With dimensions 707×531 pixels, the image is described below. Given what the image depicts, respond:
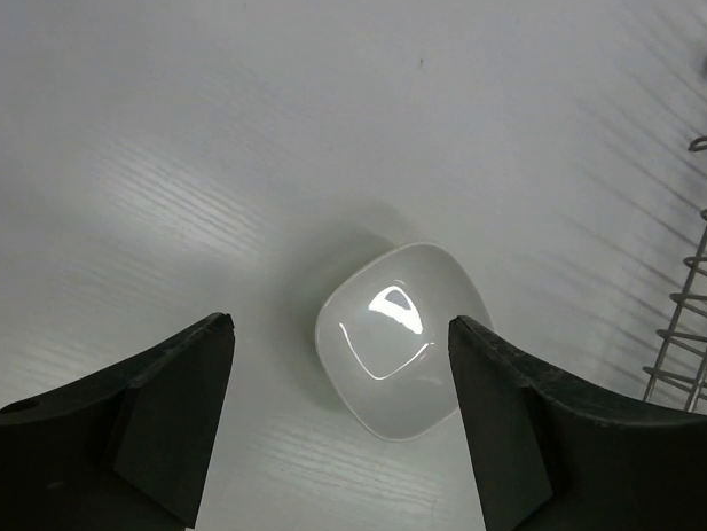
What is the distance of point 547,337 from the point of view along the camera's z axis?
33.2 centimetres

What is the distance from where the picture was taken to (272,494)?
271 millimetres

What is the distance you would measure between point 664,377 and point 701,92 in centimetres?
24.3

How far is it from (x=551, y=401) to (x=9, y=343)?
0.263m

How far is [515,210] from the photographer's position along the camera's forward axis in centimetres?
32.3

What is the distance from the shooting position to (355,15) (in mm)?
288

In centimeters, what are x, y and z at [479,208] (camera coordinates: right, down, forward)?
(8.9, -4.0, 31.5)

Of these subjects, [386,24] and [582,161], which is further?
[582,161]

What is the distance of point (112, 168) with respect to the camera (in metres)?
0.247

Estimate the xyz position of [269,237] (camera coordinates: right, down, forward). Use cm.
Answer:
(-5.0, -1.6, 27.2)

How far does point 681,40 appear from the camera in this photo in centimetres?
36.9

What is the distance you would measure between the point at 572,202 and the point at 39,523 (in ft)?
1.172

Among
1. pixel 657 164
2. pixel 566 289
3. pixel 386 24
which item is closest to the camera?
pixel 386 24

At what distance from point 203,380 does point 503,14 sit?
325mm

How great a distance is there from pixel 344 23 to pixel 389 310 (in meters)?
0.184

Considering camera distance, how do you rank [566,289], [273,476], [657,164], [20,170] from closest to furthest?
[20,170]
[273,476]
[566,289]
[657,164]

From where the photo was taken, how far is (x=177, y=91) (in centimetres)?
25.7

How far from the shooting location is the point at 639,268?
358 mm

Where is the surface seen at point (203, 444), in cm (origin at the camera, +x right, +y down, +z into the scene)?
(-4.1, 4.9, 12.2)

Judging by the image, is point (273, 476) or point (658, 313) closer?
point (273, 476)

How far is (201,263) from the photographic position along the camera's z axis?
0.260 meters

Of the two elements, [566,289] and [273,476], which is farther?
[566,289]

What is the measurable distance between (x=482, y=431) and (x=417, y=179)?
0.707ft
